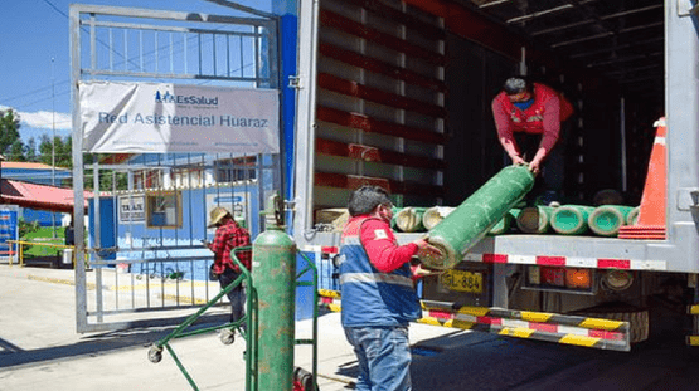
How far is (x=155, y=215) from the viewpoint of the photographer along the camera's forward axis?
939cm

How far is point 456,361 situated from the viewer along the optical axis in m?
6.79

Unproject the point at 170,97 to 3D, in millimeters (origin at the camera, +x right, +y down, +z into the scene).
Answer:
(-2075, -1140, 7935)

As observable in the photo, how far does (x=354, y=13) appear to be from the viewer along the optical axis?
595 cm

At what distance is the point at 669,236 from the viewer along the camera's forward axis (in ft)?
12.2

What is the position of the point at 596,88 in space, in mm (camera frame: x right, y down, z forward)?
(3531, -1531, 9966)

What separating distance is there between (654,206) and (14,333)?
7.63m

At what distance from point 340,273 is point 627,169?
7.81 metres

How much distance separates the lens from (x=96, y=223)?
25.3ft

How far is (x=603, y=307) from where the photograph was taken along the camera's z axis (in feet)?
14.6

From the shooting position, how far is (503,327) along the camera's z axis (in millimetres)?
4486

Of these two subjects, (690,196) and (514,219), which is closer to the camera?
(690,196)

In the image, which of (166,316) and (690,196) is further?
(166,316)

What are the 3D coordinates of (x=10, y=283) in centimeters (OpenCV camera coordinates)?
(-742, 193, 1481)

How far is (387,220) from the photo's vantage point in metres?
4.18

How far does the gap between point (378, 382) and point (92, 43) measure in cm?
562

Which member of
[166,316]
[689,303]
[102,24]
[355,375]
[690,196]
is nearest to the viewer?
[690,196]

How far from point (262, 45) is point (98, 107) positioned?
2256 millimetres

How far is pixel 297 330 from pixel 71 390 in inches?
134

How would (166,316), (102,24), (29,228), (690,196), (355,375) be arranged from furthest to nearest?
(29,228) > (166,316) > (102,24) > (355,375) > (690,196)

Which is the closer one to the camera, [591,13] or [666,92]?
[666,92]

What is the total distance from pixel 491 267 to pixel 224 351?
3633mm

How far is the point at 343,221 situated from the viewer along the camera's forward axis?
5354 millimetres
